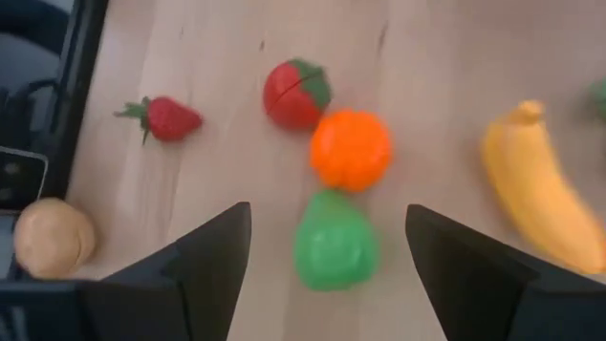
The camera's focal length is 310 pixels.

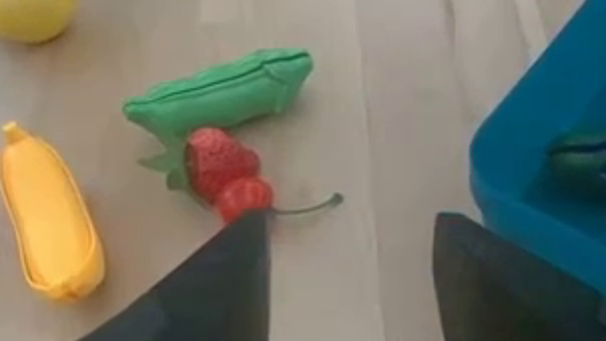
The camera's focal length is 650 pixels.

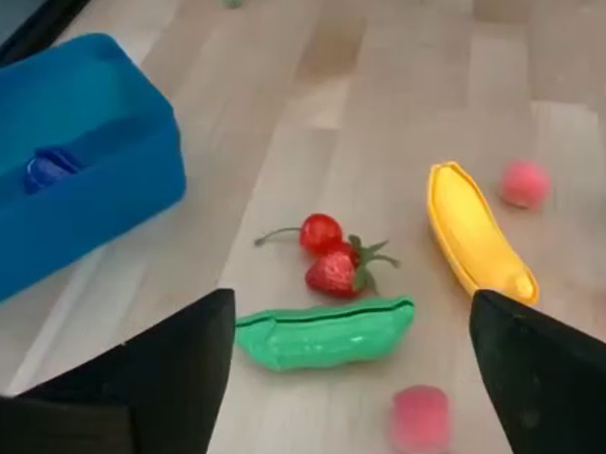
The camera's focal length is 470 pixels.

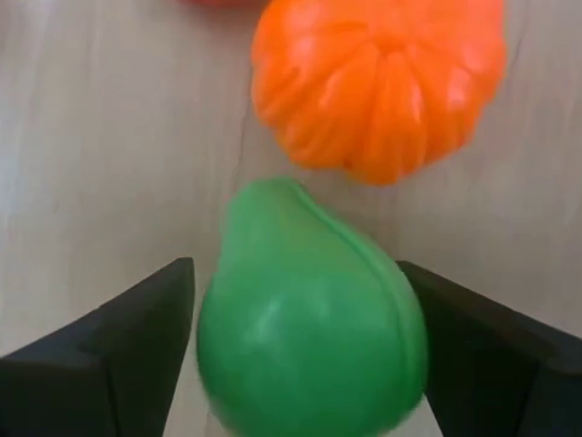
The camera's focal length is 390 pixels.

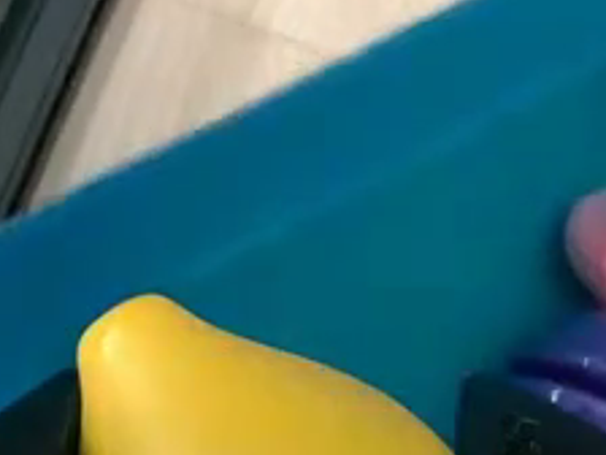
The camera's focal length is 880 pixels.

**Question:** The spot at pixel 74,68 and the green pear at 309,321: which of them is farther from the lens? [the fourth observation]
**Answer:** Between the spot at pixel 74,68 and the green pear at 309,321, the object deeper in the scene is the spot at pixel 74,68.

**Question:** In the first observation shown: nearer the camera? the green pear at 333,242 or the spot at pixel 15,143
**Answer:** Between the spot at pixel 15,143 and the green pear at 333,242, the nearer to the camera turns out to be the green pear at 333,242.

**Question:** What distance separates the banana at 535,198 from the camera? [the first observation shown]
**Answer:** The depth of the banana at 535,198 is 17.0 cm.

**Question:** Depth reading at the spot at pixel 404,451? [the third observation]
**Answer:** The scene depth at the spot at pixel 404,451 is 21.0 cm.

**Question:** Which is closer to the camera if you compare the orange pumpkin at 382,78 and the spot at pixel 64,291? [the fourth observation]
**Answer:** Between the spot at pixel 64,291 and the orange pumpkin at 382,78, the nearer to the camera turns out to be the orange pumpkin at 382,78.

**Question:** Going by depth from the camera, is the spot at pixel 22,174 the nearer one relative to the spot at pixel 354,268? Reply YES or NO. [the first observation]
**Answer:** NO

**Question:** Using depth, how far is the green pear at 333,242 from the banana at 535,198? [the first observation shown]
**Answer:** The 3D distance between the green pear at 333,242 and the banana at 535,198 comes to 11.5 cm.

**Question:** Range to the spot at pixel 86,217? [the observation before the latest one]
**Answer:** The spot at pixel 86,217 lies at roughly 11.6 cm from the camera.

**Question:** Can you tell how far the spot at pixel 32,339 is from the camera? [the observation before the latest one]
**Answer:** In camera coordinates, the spot at pixel 32,339 has a depth of 12.2 cm.

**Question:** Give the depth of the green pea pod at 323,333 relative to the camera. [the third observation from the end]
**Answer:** The image puts the green pea pod at 323,333 at a depth of 22.5 cm.

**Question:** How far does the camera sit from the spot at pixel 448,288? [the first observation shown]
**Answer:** The spot at pixel 448,288 has a depth from the camera of 8.2 cm.

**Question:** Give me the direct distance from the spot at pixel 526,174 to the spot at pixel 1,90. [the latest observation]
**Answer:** A straight line from the spot at pixel 526,174 to the spot at pixel 1,90 would be 10.4 cm long.

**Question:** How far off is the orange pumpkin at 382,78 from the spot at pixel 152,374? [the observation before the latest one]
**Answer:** Taking depth into account, the spot at pixel 152,374 and the orange pumpkin at 382,78 are 6.7 cm apart.

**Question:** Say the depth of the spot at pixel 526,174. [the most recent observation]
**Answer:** The distance between the lens and the spot at pixel 526,174 is 18.3 cm.

